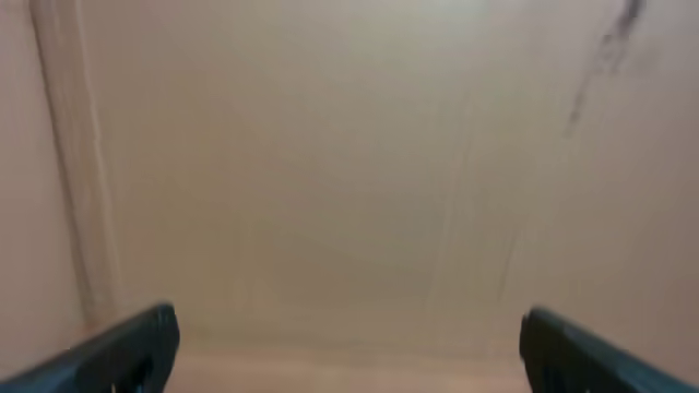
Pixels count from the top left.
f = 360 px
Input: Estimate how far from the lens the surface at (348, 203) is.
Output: 67.3 cm.
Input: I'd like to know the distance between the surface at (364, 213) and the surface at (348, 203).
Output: 3.5 cm.
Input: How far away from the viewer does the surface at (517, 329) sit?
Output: 74.2 cm.
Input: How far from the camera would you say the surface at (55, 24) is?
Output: 60.7 cm.
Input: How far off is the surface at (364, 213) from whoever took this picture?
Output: 67.8 cm.
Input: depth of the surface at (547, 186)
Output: 64.9 cm.
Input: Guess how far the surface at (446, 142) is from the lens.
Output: 63.2 cm.
